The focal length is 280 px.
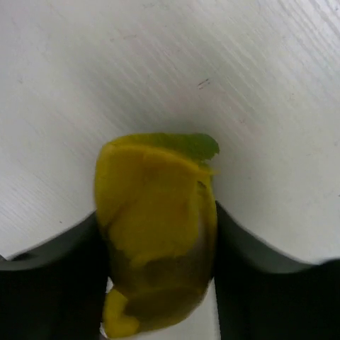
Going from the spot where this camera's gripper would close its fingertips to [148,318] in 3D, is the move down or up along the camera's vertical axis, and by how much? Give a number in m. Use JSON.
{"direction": "down", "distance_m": 0.034}

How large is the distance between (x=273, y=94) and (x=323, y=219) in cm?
7.2

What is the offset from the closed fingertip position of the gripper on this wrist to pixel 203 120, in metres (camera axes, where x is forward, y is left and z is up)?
(-0.015, -0.019, 0.043)

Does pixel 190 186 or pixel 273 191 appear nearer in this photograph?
pixel 190 186

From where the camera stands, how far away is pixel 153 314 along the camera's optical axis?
0.10 m

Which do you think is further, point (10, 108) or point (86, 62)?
point (10, 108)

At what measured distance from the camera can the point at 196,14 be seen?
11.6 cm

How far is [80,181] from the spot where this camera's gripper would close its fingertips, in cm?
5.4

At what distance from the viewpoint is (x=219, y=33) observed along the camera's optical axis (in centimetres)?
11.7

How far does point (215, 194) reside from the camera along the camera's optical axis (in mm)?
150

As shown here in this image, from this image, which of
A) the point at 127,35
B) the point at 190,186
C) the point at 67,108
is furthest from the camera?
the point at 67,108

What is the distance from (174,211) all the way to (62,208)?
110 mm

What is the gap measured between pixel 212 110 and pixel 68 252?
0.09 meters

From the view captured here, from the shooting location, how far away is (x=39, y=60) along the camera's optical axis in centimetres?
14.0

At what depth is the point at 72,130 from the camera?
0.15m

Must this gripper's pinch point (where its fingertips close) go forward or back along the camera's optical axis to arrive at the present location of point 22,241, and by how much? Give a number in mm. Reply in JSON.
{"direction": "forward", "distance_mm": 53}

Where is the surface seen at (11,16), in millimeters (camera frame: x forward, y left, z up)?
(134, 76, 73)

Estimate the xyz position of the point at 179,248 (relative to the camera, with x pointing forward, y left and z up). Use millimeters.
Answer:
(94, -3, -27)

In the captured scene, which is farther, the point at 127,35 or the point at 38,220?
the point at 38,220

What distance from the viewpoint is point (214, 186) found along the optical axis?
0.15m

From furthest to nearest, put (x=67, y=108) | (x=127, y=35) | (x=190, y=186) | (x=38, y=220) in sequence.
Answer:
(x=38, y=220)
(x=67, y=108)
(x=127, y=35)
(x=190, y=186)

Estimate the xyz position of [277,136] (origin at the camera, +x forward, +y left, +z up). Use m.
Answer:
(0.130, -0.051, 0.016)

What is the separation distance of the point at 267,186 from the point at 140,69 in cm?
8.6

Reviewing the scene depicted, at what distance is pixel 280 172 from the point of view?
0.450 ft

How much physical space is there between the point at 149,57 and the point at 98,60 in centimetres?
2.6

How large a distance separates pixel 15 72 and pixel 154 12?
0.264ft

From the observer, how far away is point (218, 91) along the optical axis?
12.7cm
